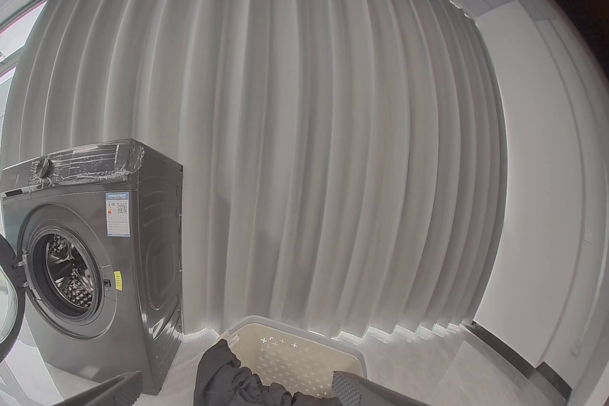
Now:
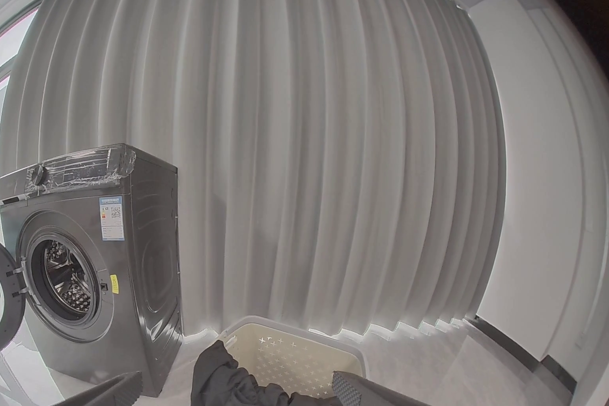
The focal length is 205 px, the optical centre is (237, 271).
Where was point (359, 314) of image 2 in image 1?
[358, 317]
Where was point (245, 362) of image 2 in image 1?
[247, 361]
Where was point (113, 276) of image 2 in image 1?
[117, 272]
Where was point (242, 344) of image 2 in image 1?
[244, 343]
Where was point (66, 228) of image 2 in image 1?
[70, 223]
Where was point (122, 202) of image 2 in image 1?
[128, 198]
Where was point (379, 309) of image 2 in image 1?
[378, 313]
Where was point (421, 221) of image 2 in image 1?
[422, 227]
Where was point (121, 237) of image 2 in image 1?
[127, 233]
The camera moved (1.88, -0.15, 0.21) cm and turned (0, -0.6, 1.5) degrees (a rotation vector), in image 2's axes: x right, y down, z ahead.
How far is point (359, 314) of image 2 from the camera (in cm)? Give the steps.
In image 1: (358, 317)
Lens distortion: too large to triangulate
Depth by eye ≈ 103.9 cm
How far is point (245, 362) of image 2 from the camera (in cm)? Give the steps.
In image 1: (247, 361)
Lens distortion: small
Without the rotation = (247, 361) rotated by (0, 0.6, -1.5) degrees = (252, 361)
Parallax in x = 252 - 245 = 7 px, too small to triangulate
Depth by eye ≈ 64.3 cm
